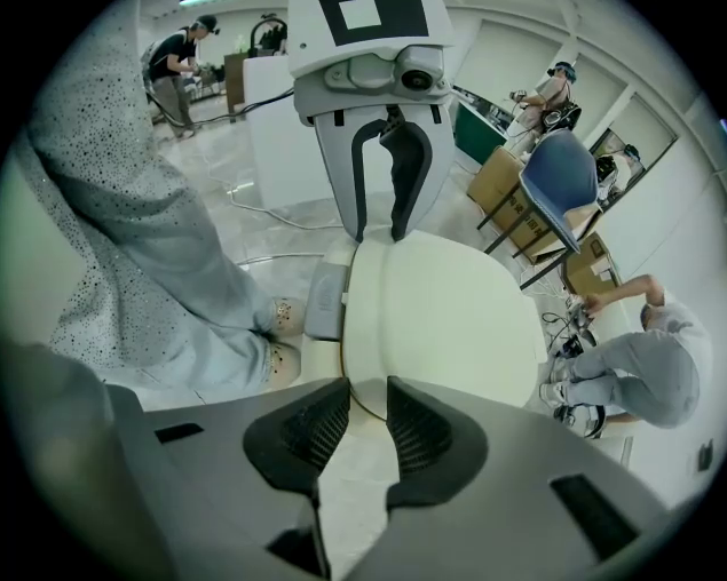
Operator: Estimate depth: pixel (x=247, y=211). Measure in cm. Leave out the unit.
Robot: 66.6
Operator: In three-dimensional space, how far apart are pixel (x=330, y=358) and pixel (x=411, y=359), in cm? Leave out the unit.
Robot: 6.1
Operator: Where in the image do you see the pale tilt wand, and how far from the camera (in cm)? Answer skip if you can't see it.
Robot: skip
